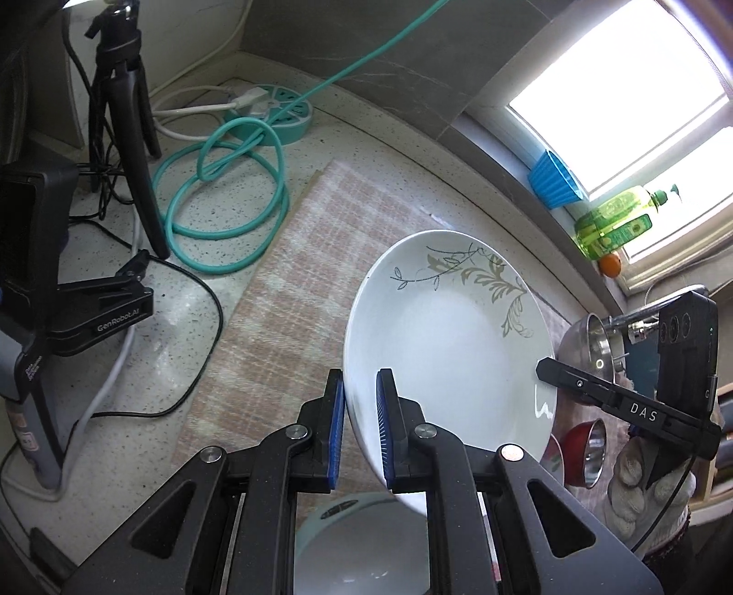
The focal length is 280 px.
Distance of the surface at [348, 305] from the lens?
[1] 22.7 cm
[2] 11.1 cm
[1] 22.7 cm
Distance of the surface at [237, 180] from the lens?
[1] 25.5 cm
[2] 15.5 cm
[1] 25.5 cm
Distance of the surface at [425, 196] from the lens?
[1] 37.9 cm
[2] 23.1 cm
[1] 37.9 cm
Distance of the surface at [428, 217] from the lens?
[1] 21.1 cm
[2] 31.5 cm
[2] 31.5 cm
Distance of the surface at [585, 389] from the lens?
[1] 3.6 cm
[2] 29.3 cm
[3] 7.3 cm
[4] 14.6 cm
[4] 14.6 cm
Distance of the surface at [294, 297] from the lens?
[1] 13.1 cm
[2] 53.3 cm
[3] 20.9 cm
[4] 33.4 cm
[3] 20.9 cm
